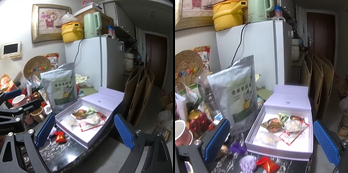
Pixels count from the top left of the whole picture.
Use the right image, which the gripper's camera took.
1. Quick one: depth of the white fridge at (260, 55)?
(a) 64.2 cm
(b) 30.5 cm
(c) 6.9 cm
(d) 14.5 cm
(a) 64.2 cm
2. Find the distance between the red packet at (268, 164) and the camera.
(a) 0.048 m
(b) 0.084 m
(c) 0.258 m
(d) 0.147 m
(c) 0.258 m
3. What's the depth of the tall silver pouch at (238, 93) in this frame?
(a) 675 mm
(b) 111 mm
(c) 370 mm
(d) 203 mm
(c) 370 mm
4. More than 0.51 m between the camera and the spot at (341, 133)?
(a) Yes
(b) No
(a) Yes
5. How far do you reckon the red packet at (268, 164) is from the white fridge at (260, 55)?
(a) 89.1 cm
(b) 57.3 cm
(b) 57.3 cm
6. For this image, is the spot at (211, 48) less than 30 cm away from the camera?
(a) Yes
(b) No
(b) No
